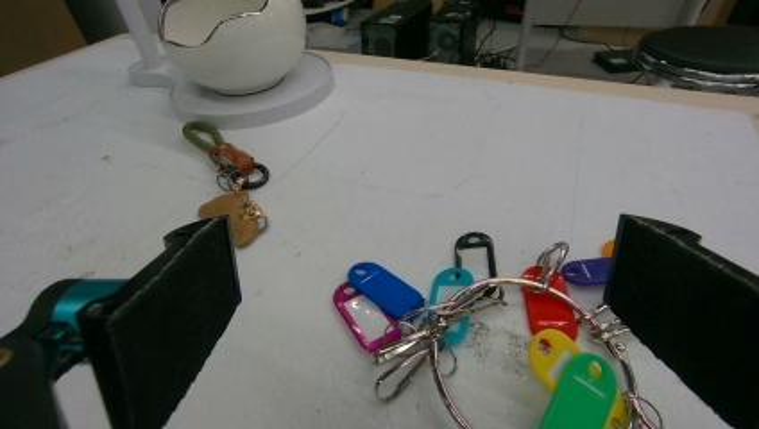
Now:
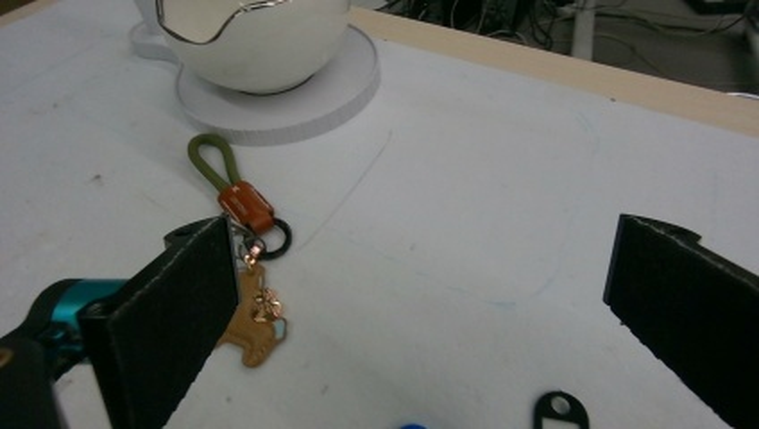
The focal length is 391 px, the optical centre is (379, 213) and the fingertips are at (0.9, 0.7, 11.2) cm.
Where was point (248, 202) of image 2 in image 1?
[234, 153]
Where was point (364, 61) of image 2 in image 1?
[319, 69]
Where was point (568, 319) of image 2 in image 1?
[479, 198]
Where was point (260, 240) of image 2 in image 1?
[243, 176]
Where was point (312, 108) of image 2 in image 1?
[281, 98]
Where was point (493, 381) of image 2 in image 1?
[424, 235]
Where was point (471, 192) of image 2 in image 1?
[406, 139]
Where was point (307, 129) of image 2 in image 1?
[278, 113]
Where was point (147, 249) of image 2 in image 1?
[152, 193]
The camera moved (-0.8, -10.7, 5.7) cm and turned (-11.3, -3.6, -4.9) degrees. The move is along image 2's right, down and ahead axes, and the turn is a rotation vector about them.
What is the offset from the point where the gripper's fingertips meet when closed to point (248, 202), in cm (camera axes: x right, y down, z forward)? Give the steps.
Match in image 1: (234, 153)
Lens distortion: small
Without the rotation = (234, 153) rotated by (11.3, 3.6, 4.9) degrees = (264, 61)
Parallax in y = 61 - 202 = -141 px
Pixels from centre = 61 - 213 = -152 px
Depth = (focal length × move down - pixels from centre × move ahead) / parallax = (391 × (-10.7) - (-152) × 5.7) / (-141) = (-4183.7 - (-866.4)) / (-141) = -3317.3 / (-141) = 23.5 cm
Right of the camera = (x - centre x) × depth / focal length = (248 - 379) × 23.5 / 391 = -7.9 cm
Down from the camera = (y - centre y) × depth / focal length = (202 - 213) × 23.5 / 391 = -0.7 cm
From the fingertips = (right, down, depth) - fingertips = (-7.9, -0.7, 23.5) - (0.9, 0.7, 11.2) = (-8.8, -1.4, 12.3) cm
Is that point where the fingertips would close? no
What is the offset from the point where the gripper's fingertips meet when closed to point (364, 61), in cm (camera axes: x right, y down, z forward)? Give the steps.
Match in image 1: (319, 69)
Lens distortion: small
Without the rotation = (319, 69) rotated by (11.3, 3.6, 4.9) degrees = (356, -29)
Parallax in y = -29 - 61 = -90 px
Pixels from centre = -29 - 213 = -242 px
Depth = (focal length × move down - pixels from centre × move ahead) / parallax = (391 × (-10.7) - (-242) × 5.7) / (-90) = (-4183.7 - (-1379.4)) / (-90) = -2804.3 / (-90) = 31.2 cm
Right of the camera = (x - centre x) × depth / focal length = (364 - 379) × 31.2 / 391 = -1.2 cm
Down from the camera = (y - centre y) × depth / focal length = (61 - 213) × 31.2 / 391 = -12.1 cm
From the fingertips = (right, down, depth) - fingertips = (-1.2, -12.1, 31.2) - (0.9, 0.7, 11.2) = (-2.1, -12.8, 20.0) cm
Is that point where the fingertips would close? no
